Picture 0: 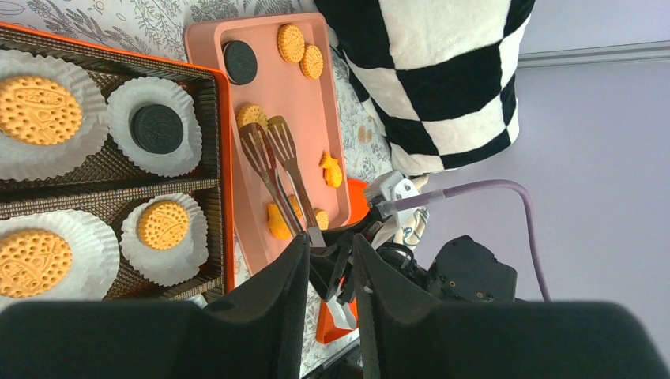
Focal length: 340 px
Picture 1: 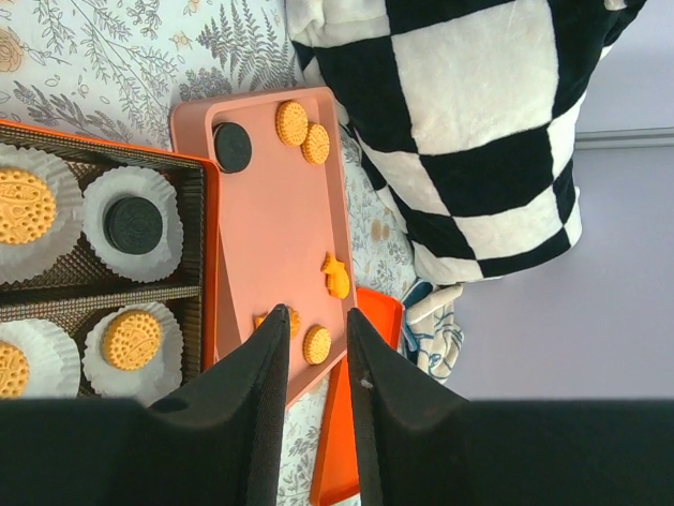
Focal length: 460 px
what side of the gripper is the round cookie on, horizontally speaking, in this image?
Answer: left
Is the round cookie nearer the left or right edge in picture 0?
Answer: left
